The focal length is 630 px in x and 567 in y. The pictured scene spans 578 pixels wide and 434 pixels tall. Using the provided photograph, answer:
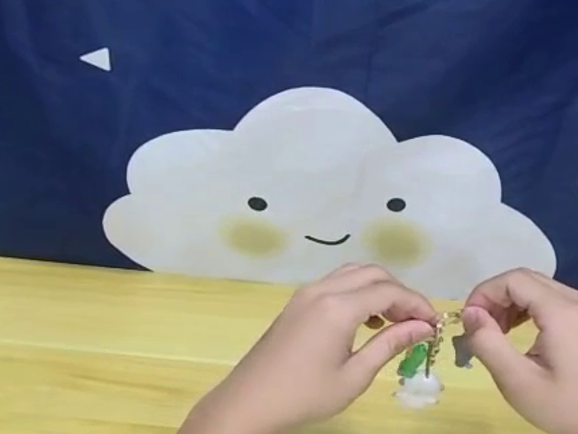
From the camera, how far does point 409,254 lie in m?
0.636

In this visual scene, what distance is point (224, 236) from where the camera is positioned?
652 mm

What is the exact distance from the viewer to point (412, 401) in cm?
44.6

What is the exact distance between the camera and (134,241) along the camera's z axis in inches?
26.61

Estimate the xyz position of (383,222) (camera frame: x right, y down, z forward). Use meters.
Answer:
(0.093, 0.006, 0.622)

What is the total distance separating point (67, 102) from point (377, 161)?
10.70 inches

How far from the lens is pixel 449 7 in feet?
1.511

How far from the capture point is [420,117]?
1.722ft

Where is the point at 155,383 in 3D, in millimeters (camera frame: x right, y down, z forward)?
(-121, 169, 577)

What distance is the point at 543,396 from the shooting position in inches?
12.68

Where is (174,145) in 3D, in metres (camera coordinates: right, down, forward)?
(-0.098, -0.068, 0.576)

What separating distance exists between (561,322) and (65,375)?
1.477 ft

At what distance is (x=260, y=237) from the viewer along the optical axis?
25.53 inches

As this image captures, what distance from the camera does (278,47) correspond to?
1.625ft

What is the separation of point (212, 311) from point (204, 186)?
6.00 inches
